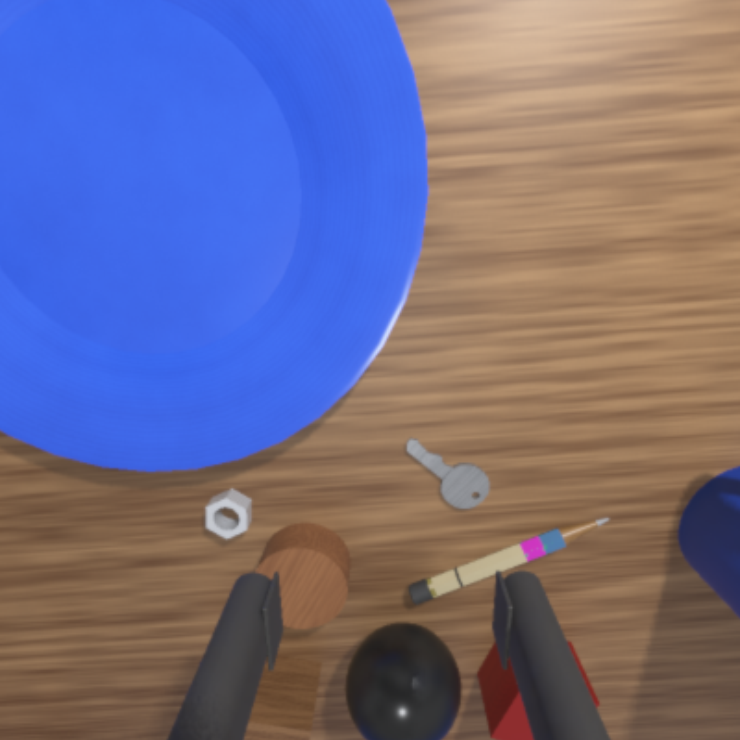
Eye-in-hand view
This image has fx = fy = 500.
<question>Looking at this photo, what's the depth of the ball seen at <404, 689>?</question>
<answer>0.214 m</answer>
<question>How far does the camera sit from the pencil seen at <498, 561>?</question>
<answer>0.242 m</answer>
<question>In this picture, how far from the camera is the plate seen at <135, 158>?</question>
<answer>0.209 m</answer>
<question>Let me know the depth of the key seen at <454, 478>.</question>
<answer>0.239 m</answer>
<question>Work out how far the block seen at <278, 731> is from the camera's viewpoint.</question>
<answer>0.232 m</answer>
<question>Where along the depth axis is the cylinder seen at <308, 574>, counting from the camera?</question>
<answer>0.232 m</answer>
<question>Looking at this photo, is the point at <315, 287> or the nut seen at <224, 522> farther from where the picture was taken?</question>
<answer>The nut seen at <224, 522></answer>
